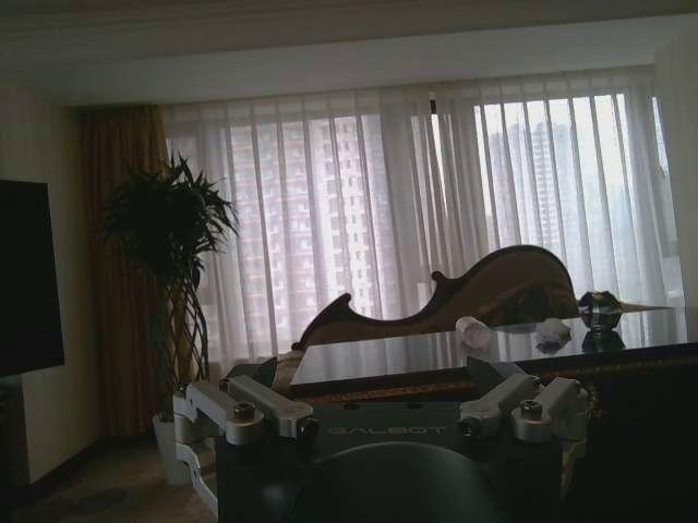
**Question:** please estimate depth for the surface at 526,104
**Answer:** Roughly 10.5 feet

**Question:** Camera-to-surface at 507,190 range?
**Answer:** Roughly 10.5 feet

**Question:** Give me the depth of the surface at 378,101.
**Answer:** Roughly 10.3 feet

